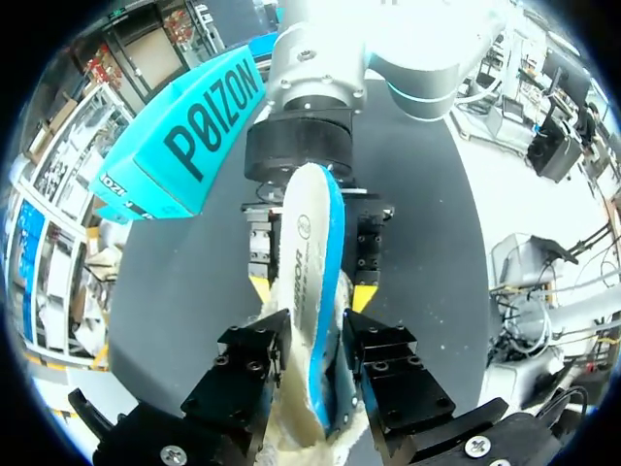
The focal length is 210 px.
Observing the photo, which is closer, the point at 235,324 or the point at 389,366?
the point at 389,366

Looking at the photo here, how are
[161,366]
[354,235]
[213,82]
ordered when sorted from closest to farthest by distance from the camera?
[354,235] → [161,366] → [213,82]

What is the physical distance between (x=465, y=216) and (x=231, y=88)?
466mm

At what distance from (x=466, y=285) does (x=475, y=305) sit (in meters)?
0.028

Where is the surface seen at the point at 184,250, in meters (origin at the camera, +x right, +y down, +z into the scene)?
(-0.203, 0.019, 0.271)

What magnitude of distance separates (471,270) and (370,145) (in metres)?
0.230

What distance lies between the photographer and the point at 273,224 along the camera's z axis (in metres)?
0.191

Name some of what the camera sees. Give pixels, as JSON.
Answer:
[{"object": "insole", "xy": [309, 261]}]

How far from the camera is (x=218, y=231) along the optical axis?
0.892 feet

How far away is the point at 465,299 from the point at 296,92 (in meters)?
0.266

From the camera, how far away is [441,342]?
0.552ft

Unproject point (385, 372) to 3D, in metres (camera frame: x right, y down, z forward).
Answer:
(0.026, 0.051, 0.062)

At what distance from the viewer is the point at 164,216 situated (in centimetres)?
30.0

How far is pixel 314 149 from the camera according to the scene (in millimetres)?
94

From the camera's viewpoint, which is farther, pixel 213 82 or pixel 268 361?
pixel 213 82

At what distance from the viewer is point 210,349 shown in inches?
8.12

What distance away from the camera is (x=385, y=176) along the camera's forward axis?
0.260 m

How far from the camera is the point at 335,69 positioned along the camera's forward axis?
0.121 m
